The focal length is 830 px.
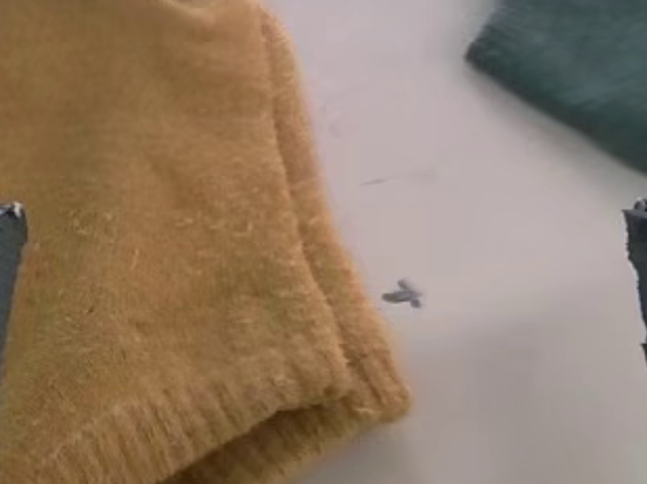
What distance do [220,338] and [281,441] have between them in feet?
0.07

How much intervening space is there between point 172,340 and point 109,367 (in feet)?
0.04

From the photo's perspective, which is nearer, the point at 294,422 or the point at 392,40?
the point at 294,422

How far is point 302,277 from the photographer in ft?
0.52

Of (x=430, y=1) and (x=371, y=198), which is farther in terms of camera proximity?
(x=430, y=1)

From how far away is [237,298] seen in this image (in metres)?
0.15

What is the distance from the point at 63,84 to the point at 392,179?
0.278ft

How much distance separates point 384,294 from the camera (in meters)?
0.19

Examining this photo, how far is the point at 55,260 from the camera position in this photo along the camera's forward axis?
0.515ft

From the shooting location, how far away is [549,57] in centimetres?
24.0

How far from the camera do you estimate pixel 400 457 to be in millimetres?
161

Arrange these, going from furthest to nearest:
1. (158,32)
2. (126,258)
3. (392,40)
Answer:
(392,40)
(158,32)
(126,258)

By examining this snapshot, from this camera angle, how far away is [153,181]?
0.557 feet

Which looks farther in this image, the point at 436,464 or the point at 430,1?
the point at 430,1

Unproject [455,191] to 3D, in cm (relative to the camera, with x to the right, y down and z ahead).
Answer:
(3.3, -1.3, 21.3)

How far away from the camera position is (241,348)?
148 mm

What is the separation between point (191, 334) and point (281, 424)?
2.2 centimetres

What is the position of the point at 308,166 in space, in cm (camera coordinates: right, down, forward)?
(-0.4, -1.7, 18.7)

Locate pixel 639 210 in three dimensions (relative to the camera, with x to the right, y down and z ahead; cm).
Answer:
(3.8, -0.4, 10.4)

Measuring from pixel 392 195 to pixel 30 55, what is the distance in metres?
0.09

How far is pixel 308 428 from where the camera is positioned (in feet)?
0.50

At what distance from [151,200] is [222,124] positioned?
0.03 m

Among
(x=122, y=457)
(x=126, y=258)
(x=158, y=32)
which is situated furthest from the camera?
(x=158, y=32)
